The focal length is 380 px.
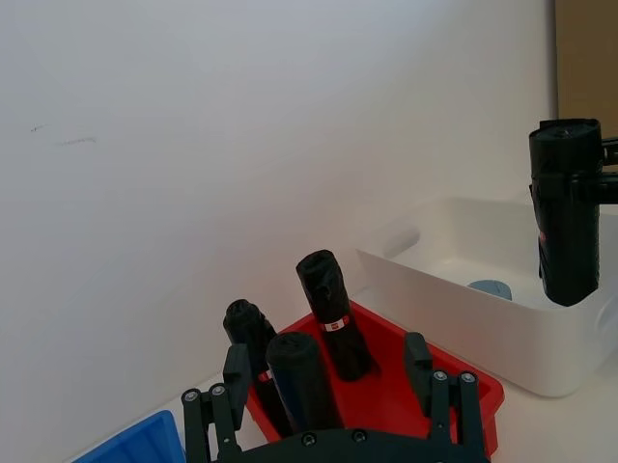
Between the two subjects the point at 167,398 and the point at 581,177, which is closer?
the point at 581,177

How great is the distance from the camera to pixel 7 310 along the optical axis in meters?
0.41

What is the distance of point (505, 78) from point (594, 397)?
579mm

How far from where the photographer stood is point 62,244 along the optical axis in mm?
422

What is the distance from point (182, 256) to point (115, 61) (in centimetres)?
23.8

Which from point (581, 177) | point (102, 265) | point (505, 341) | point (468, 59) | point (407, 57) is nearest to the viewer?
point (581, 177)

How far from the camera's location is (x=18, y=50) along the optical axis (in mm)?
378

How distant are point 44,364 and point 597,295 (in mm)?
567

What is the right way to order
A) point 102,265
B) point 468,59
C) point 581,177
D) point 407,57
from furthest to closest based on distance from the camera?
point 468,59 → point 407,57 → point 102,265 → point 581,177

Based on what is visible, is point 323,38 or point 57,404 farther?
point 323,38

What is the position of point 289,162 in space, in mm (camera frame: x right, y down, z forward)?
(-31, -90, 536)

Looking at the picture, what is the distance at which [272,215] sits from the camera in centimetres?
53.8

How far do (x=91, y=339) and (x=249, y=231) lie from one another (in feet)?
0.76

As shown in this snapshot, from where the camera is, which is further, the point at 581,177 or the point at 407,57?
the point at 407,57

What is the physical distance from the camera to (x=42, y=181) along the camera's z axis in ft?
1.33

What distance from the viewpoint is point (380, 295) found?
1.698 feet

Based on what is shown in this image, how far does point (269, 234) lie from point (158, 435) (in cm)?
27.3

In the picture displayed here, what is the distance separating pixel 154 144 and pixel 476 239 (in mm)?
472

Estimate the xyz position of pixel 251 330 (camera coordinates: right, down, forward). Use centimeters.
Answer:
(-5.6, 9.7, 35.6)

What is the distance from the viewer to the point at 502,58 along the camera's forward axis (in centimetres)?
69.8

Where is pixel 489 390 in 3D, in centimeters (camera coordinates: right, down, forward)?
(14.8, 13.6, 31.3)

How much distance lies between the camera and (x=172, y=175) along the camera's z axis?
46.5 cm

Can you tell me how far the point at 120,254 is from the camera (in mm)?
452
